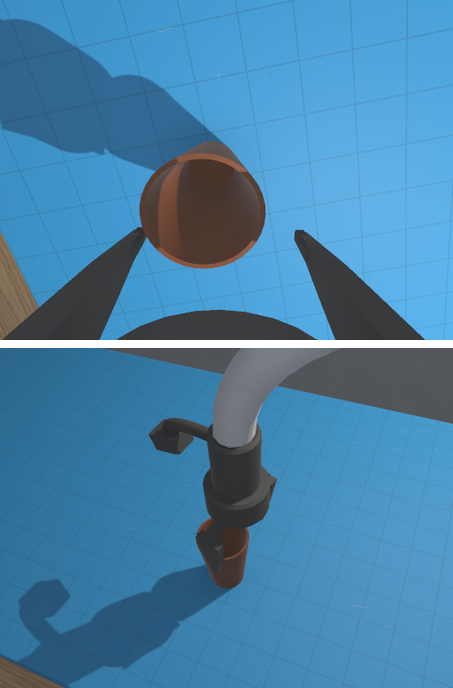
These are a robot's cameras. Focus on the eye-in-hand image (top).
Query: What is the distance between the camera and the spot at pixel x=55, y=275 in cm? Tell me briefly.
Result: The spot at pixel x=55, y=275 sits about 28 cm away.
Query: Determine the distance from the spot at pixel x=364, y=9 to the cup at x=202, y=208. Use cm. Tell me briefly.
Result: That's roughly 22 cm.
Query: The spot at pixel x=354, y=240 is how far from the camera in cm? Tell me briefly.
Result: Depth: 27 cm.
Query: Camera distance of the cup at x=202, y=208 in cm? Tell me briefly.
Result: 21 cm from the camera.
